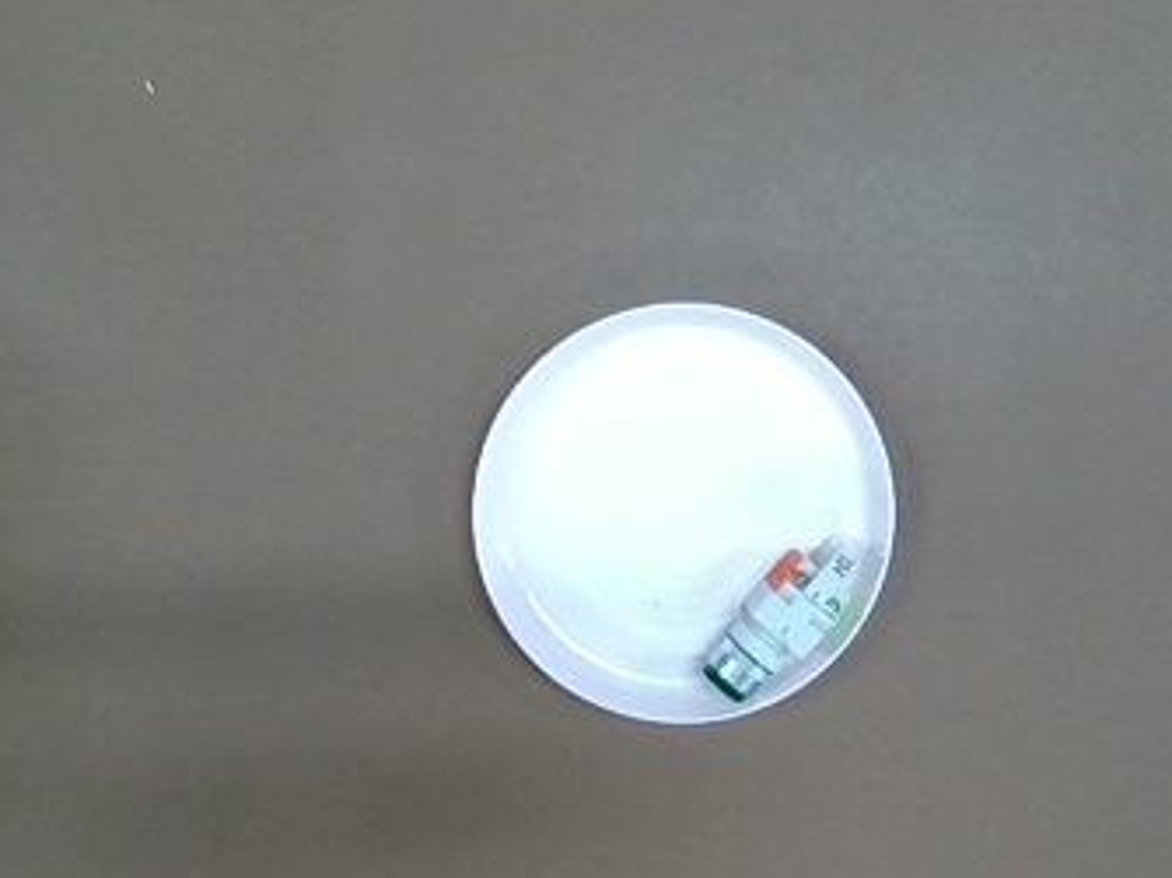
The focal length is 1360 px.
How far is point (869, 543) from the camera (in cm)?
60.0
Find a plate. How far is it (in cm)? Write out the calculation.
Pixel: (687, 445)
Edges: (474, 514), (893, 514)
Size in the image = 893 − 474 = 419 px
Physical size ≈ 18.5 cm
Distance from the camera = focal length × physical size ÷ size in the image = 1360 × 18.5 ÷ 419 = 60.0 cm
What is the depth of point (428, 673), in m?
0.619
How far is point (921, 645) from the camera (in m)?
0.619
